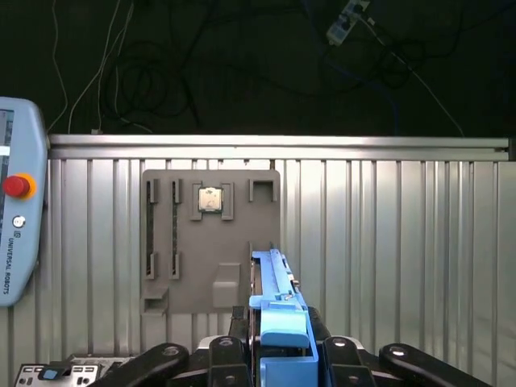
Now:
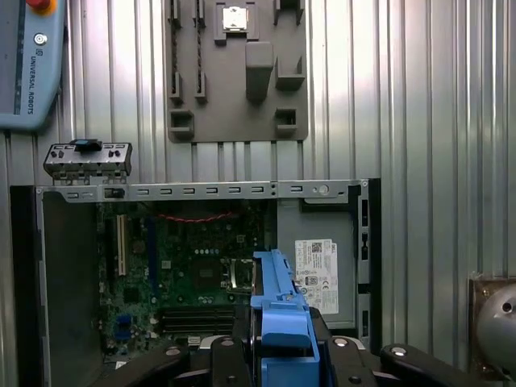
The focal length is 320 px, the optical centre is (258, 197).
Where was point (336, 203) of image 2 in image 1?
out of view
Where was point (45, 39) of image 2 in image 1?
[23, 222]
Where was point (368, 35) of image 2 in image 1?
[341, 210]
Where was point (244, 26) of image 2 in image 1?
[219, 206]
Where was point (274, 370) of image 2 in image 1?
moved
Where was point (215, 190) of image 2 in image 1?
out of view
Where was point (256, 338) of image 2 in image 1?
on the gripper
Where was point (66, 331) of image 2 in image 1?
out of view
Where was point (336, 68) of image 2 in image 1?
[308, 243]
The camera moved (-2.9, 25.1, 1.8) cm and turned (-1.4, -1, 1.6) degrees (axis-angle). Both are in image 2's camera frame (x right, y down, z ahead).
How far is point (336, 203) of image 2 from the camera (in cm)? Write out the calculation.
In image 1: out of view, so can't triangulate
Depth ≈ 31.9 cm
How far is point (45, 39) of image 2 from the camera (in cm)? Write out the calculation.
In image 1: (23, 222)
Lens distortion: small
Corrected for the turn = (23, 222) rotated by (1.4, 1, -1.6) degrees = (33, 220)
Parallax in y = 220 − 39 = 181 px
Pixels from centre = 220 − 197 = 23 px
Depth = (focal length × move down − pixels from centre × move ahead) ÷ parallax = (320 × 25.1 − 23 × 1.8) ÷ 181 = (8032 − 41.4) ÷ 181 = 7990.6 ÷ 181 = 44.1 cm
